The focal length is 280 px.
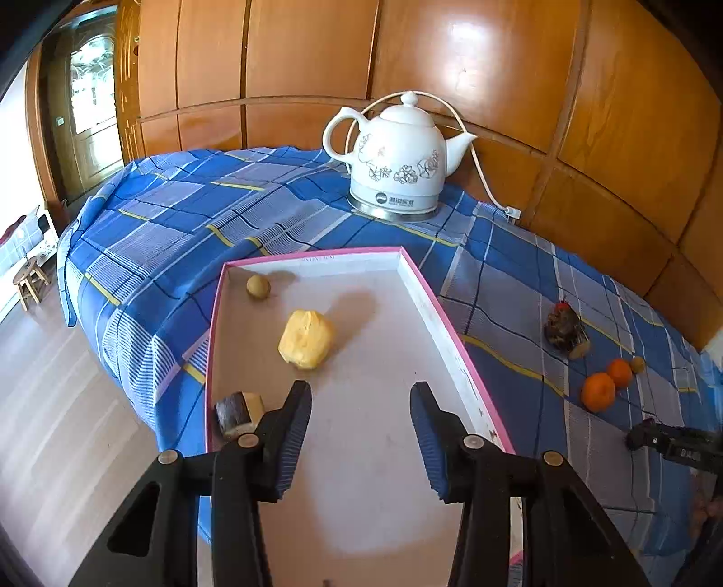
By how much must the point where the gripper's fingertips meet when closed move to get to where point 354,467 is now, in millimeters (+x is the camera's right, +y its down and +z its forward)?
(-3, 66, 33)

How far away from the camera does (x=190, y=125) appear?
657 millimetres

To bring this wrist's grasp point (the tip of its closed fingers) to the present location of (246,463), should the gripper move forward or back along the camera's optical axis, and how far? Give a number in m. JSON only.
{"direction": "back", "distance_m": 0.066}

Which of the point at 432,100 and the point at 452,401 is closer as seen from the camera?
the point at 452,401

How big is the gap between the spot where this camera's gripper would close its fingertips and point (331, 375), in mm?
83

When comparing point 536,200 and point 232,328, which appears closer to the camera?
point 232,328

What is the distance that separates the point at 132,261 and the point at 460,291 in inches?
16.93

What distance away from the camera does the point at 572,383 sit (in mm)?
228

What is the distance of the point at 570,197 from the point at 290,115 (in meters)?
0.661

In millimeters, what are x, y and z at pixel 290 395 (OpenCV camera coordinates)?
(-27, 32, 103)

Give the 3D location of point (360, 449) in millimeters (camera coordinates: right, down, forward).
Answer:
(1, 91, 172)

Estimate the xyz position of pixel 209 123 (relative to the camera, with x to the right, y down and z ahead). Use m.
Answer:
(-0.477, -0.607, 0.631)

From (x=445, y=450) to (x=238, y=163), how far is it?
70.8cm

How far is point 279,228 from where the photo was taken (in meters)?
0.330

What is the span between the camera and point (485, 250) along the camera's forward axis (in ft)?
1.191

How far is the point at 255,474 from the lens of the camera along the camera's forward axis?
2.54 inches

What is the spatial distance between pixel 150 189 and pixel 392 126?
556 millimetres

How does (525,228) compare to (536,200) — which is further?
(525,228)

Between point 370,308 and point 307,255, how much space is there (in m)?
0.082

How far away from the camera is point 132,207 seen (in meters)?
0.406

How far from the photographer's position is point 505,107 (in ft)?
1.146

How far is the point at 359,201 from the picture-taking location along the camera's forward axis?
0.403 m

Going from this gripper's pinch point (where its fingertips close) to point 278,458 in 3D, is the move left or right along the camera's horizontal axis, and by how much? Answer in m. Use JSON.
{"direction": "left", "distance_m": 0.023}

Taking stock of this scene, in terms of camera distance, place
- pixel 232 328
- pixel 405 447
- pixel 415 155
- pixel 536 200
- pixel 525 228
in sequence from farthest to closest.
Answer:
pixel 525 228
pixel 536 200
pixel 415 155
pixel 232 328
pixel 405 447

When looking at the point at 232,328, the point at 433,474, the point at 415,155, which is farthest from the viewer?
the point at 415,155

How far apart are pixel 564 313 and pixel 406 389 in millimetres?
203

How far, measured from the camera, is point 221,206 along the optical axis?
39.8 cm
